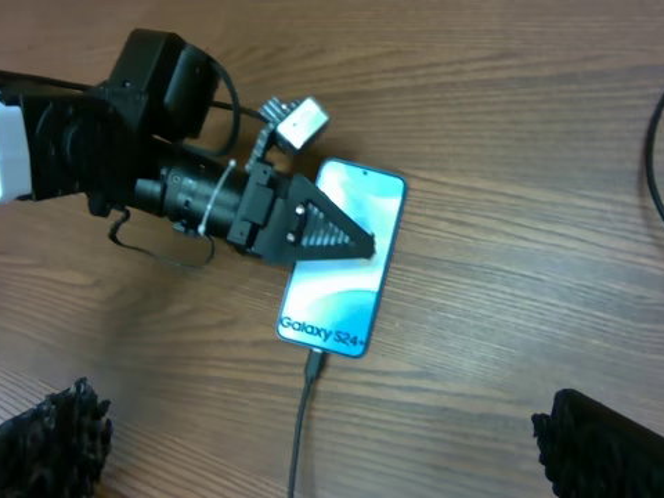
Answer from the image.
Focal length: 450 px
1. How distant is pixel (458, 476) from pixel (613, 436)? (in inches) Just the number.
11.5
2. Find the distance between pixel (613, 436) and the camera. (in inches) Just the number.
2.9
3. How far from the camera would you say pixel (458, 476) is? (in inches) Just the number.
13.0
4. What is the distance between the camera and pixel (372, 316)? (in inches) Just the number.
14.6
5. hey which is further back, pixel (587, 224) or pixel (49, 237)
pixel (49, 237)
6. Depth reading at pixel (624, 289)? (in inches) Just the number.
12.6
